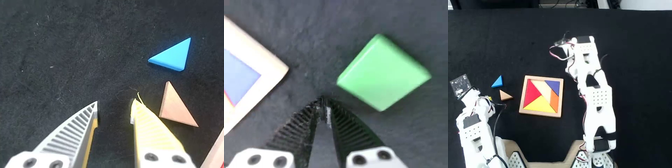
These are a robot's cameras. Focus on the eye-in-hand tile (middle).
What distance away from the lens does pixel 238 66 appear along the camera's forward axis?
11.4 cm

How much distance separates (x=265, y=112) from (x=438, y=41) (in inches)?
5.64

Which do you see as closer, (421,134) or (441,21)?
(441,21)

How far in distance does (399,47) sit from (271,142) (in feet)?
0.289

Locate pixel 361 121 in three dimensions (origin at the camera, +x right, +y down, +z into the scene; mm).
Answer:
(17, 25, 100)

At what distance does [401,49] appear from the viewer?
9.2 cm

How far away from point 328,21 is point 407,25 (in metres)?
0.042

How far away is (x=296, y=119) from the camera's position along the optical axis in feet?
0.335

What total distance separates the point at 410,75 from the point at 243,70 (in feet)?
0.366

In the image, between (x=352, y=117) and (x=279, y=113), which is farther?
(x=279, y=113)

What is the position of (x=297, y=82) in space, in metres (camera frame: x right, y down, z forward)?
(-0.028, 0.001, 0.119)

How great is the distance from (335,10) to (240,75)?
85 mm

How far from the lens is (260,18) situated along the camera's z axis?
0.092m

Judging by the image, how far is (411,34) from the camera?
87 mm

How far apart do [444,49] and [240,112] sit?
16.3cm

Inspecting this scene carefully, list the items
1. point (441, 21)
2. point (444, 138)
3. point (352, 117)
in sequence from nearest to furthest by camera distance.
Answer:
point (441, 21), point (352, 117), point (444, 138)

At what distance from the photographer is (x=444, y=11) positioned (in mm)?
77

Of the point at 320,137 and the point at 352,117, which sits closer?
the point at 352,117

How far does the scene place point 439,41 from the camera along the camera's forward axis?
0.088 meters

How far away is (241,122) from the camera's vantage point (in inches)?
6.34

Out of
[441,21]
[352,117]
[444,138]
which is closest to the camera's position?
[441,21]

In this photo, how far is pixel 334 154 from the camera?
0.568ft

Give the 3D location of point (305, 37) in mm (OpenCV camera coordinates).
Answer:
(-17, -27, 96)
